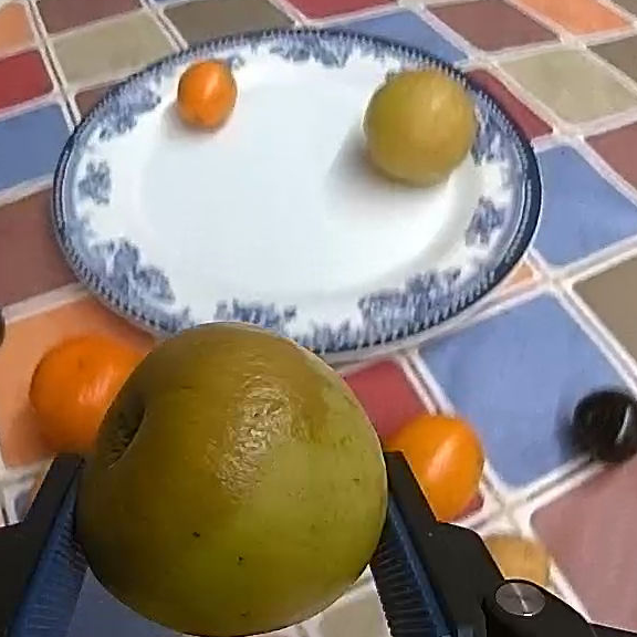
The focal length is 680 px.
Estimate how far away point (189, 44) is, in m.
0.39
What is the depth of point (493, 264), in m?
0.25
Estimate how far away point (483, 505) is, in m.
0.20
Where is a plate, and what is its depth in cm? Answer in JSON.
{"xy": [252, 221], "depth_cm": 28.9}
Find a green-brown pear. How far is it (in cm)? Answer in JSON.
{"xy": [232, 481], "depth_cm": 8.4}
